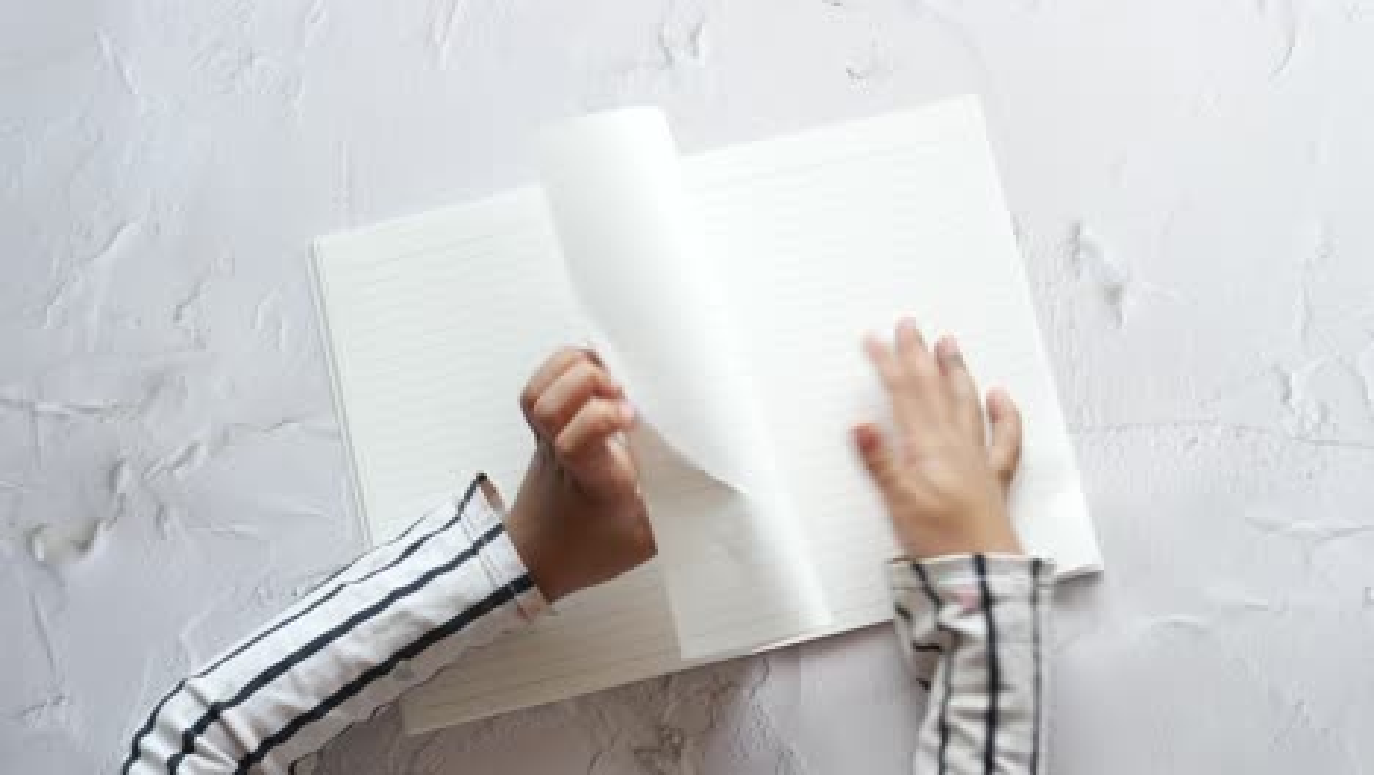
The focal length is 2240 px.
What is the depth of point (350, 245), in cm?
108.3
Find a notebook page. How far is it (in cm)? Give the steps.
Pixel: (676, 380)
Endpoints: (594, 115), (758, 644)
Size in pixels = sqrt((758 - 594)^2 + (644 - 115)^2) = 554 px
Physical size: about 24.0 cm
Depth = focal length * physical size / size in pixels = 2240 * 24.0 / 554 = 97.0 cm
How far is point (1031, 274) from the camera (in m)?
1.07
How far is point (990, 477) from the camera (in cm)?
103.4
